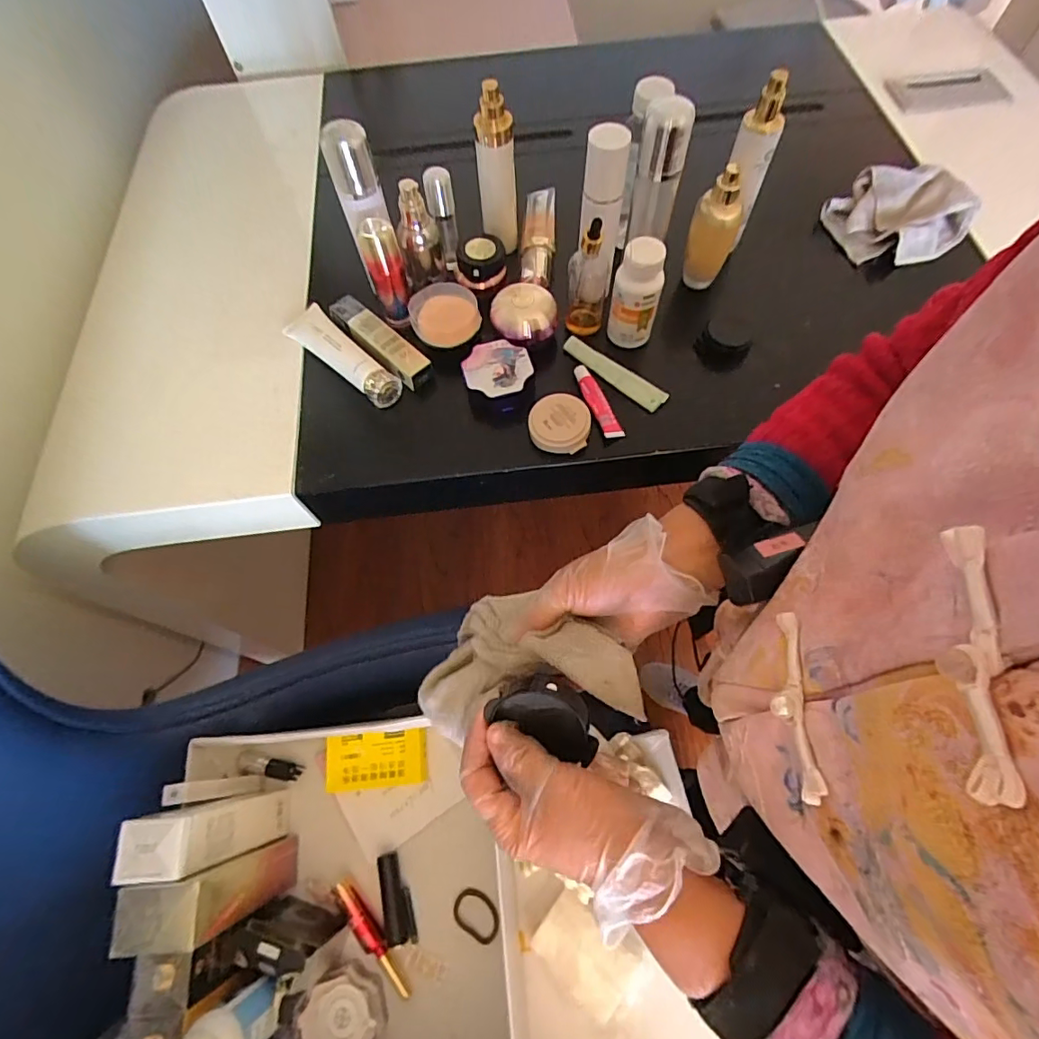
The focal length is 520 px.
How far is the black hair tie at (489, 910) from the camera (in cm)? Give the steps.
Edges: (456, 896), (498, 935)
True size ≈ 5.5 cm
Size in the image = √((498 − 456)² + (935 − 896)²) = 57 px
Distance from the camera = focal length × true size / size in the image = 520 × 5.5 / 57 = 50.2 cm
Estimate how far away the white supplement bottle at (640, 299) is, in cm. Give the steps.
Edges: (650, 236), (622, 348)
True size ≈ 12.3 cm
Size in the image = √((650 − 622)² + (348 − 236)²) = 115 px
Distance from the camera = focal length × true size / size in the image = 520 × 12.3 / 115 = 55.6 cm
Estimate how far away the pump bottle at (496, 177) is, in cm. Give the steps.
Edges: (494, 78), (506, 253)
True size ≈ 19.9 cm
Size in the image = √((506 − 494)² + (253 − 78)²) = 175 px
Distance from the camera = focal length × true size / size in the image = 520 × 19.9 / 175 = 59.1 cm
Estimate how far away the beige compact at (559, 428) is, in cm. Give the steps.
Edges: (527, 424), (591, 424)
True size ≈ 6.7 cm
Size in the image = 591 − 527 = 64 px
Distance from the camera = focal length × true size / size in the image = 520 × 6.7 / 64 = 54.4 cm
